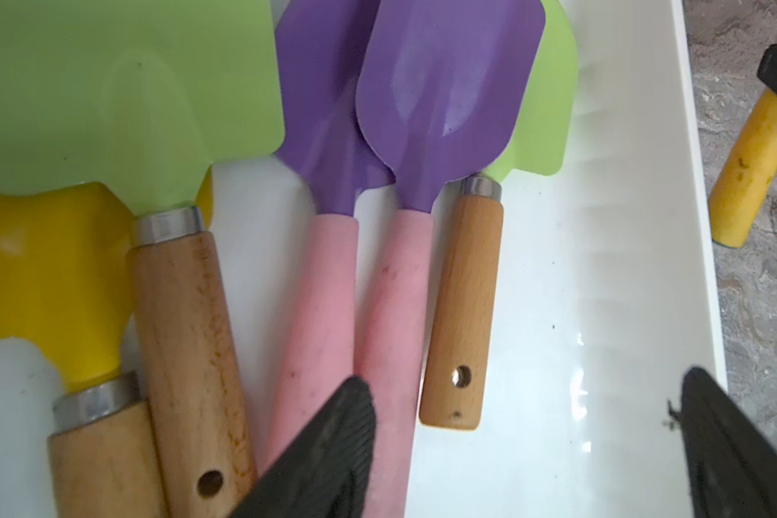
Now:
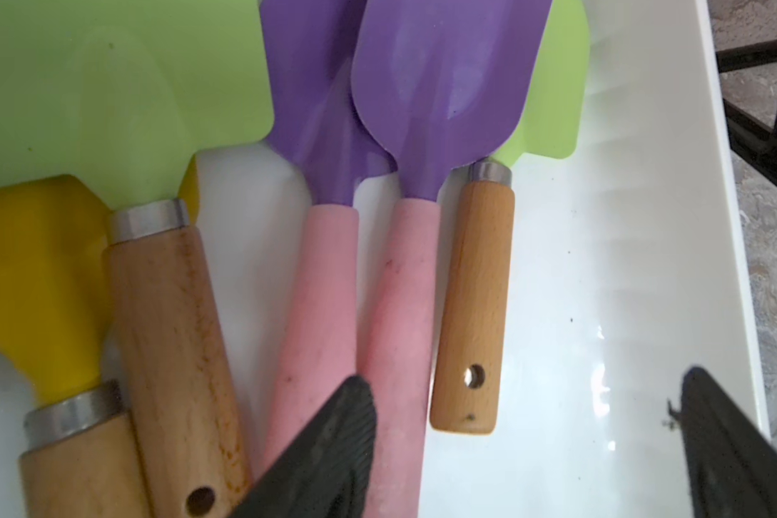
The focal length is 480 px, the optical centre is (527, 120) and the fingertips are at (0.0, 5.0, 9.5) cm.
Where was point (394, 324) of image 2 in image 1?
[389, 327]
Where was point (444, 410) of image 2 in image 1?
[432, 407]
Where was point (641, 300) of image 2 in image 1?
[618, 309]
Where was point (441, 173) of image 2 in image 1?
[436, 186]
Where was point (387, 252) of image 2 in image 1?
[383, 259]
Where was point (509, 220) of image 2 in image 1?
[497, 232]
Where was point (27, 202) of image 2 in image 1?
[61, 206]
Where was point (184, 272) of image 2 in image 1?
[200, 274]
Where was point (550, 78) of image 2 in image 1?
[540, 100]
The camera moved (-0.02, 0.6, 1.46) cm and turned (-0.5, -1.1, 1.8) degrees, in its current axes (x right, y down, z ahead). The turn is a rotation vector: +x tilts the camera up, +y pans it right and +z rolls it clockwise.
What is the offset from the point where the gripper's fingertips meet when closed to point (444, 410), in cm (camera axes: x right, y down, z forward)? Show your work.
In image 1: (432, 407)
Lens distortion: small
Corrected for the turn = (432, 407) rotated by (0.5, 1.1, -1.8) degrees = (451, 403)
Parallax in x = 451 - 444 = 7 px, too small to triangulate
Estimated depth ~ 15.5 cm
Right of the camera ~ -2.7 cm
Down from the camera ~ 8.8 cm
From the fingertips = (right, down, depth) - fingertips = (-2.7, 8.8, 15.5) - (0.0, 5.0, 9.5) = (-2.7, 3.8, 6.0) cm
Would closing now pinch that exact spot? no
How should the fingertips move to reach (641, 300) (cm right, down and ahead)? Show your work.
In image 1: (618, 309)
Lens distortion: small
Corrected for the turn = (618, 309) rotated by (0.5, 1.1, -1.8) degrees = (633, 302)
Parallax in x = 633 - 641 = -8 px, too small to triangulate
Estimated depth ~ 21.7 cm
Right of the camera ~ 5.1 cm
Down from the camera ~ 7.6 cm
From the fingertips = (right, down, depth) - fingertips = (5.1, 7.6, 21.7) - (0.0, 5.0, 9.5) = (5.1, 2.6, 12.2) cm
Would closing now pinch that exact spot? no
